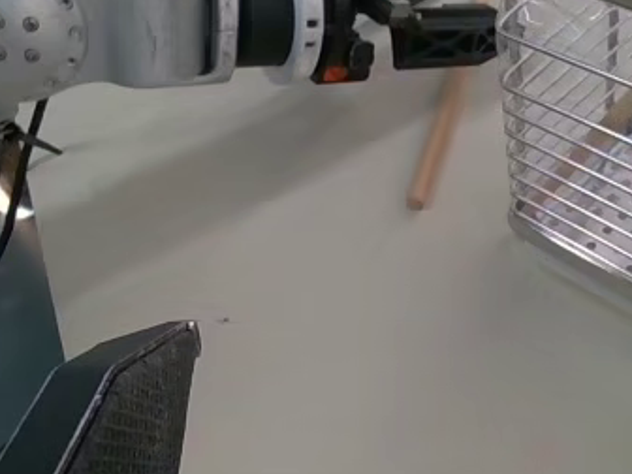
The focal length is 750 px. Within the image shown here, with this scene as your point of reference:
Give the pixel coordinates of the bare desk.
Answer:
[382,407]

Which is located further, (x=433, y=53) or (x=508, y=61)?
(x=433, y=53)

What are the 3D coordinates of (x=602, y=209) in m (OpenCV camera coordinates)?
(0.108, -0.010, 0.279)

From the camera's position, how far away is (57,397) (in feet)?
0.235

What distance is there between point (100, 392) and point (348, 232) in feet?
0.865

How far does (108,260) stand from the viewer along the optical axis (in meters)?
0.355

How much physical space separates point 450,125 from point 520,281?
3.92 inches

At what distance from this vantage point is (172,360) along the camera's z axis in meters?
0.090

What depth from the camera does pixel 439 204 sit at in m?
0.330

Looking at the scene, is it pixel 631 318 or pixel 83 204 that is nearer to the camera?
pixel 631 318

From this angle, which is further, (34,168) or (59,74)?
(34,168)

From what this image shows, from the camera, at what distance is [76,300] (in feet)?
1.123

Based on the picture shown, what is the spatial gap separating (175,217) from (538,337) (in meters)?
0.182

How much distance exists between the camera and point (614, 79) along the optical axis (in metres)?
0.213

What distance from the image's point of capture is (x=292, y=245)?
33.5 centimetres

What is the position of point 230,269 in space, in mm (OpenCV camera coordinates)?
(-38, 15, 334)

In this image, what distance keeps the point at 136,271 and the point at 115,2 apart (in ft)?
0.387

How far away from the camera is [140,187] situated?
0.385 meters
